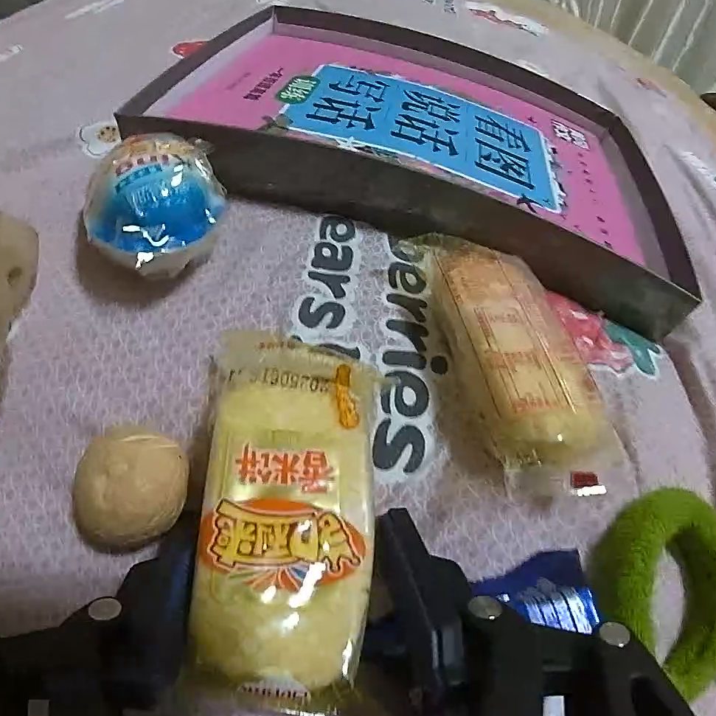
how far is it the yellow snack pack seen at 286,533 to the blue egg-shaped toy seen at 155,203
108 millimetres
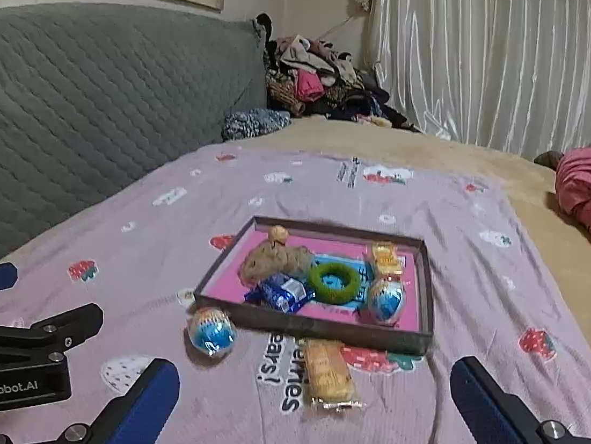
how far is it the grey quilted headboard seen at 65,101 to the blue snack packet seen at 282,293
743 millimetres
